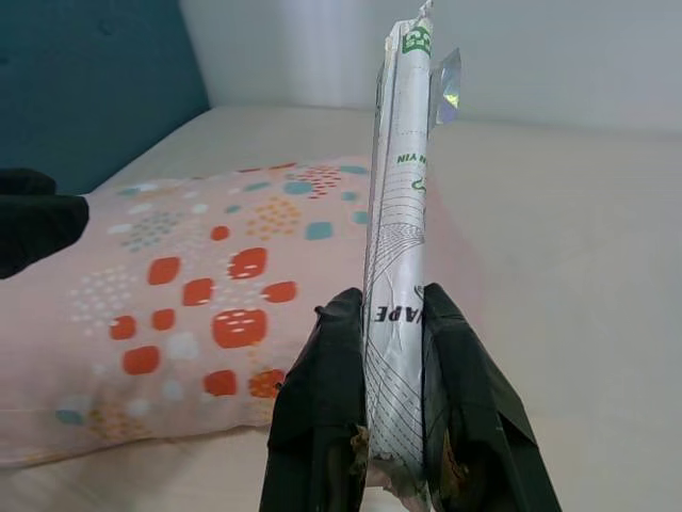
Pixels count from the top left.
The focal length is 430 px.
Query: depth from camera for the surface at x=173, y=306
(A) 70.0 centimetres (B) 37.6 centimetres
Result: B
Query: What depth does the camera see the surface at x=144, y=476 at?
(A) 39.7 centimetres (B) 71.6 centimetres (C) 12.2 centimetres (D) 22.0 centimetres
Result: A
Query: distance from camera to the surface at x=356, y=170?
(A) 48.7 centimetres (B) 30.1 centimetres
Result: A
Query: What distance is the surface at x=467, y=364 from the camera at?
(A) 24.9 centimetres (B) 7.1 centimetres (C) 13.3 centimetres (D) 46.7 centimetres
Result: B
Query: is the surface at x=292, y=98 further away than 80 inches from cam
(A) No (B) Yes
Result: A
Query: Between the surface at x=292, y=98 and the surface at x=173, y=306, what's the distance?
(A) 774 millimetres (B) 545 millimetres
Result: A
